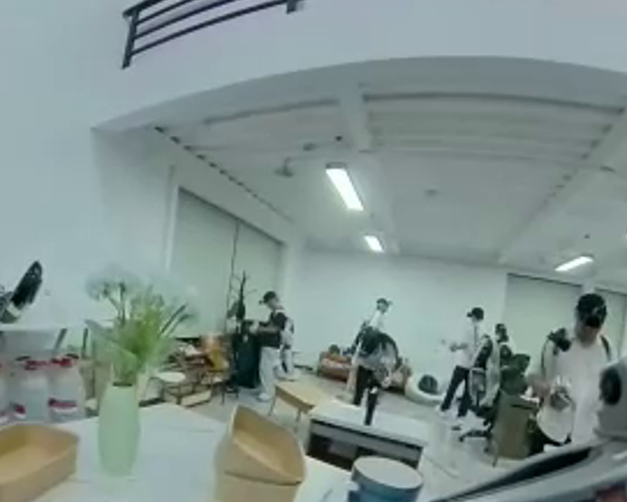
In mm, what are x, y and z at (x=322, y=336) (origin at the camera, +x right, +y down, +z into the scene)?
(193, 1442, 6021)

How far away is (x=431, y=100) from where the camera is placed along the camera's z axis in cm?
268.9

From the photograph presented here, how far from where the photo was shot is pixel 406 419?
1868 mm

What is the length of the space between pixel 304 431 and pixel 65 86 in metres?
3.903

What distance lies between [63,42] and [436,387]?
254.15 inches

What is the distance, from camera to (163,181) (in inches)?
137.78

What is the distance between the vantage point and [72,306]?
7.744 ft

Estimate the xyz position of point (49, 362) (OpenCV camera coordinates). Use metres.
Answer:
(-1.599, 0.629, 1.658)

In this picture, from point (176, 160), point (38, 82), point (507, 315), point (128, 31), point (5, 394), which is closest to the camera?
point (5, 394)

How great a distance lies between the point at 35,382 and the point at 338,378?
5003 millimetres

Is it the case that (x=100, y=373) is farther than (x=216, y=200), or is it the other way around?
(x=216, y=200)

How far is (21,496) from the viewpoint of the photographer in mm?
208

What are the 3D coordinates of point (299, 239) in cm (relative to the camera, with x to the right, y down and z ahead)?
(-23.2, -20.1, 621.1)

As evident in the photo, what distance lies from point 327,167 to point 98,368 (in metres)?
2.662

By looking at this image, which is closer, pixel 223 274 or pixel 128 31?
pixel 128 31

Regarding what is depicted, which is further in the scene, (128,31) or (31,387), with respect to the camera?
(128,31)

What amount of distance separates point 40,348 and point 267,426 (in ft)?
7.032

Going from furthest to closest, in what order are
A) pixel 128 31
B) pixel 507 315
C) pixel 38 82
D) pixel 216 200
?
pixel 507 315
pixel 216 200
pixel 128 31
pixel 38 82

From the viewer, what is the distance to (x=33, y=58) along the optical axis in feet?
6.797

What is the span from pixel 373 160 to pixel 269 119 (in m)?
1.020

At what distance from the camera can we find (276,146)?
366.3cm

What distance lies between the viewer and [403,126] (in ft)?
10.123

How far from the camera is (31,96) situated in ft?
6.773
